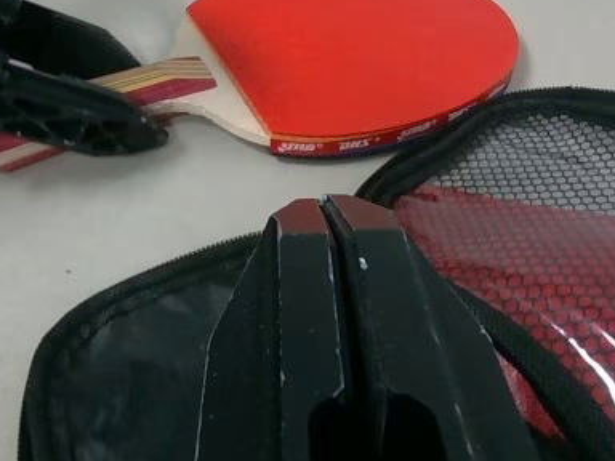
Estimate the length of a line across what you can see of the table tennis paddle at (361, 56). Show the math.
True span: about 18.1 cm
Edges: (98, 78), (518, 44)
Span in pixels = sqrt((518 - 98)^2 + (78 - 44)^2) = 421 px
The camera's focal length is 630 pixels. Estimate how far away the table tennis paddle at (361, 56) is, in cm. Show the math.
Distance = focal length * true span / span in pixels = 630 * 18.1 / 421 = 27.1 cm
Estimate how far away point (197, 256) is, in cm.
20.6
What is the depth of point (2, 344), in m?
0.20
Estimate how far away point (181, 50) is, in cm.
28.9
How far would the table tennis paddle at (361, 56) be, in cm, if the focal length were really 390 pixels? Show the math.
Distance = focal length * true span / span in pixels = 390 * 18.1 / 421 = 16.8 cm
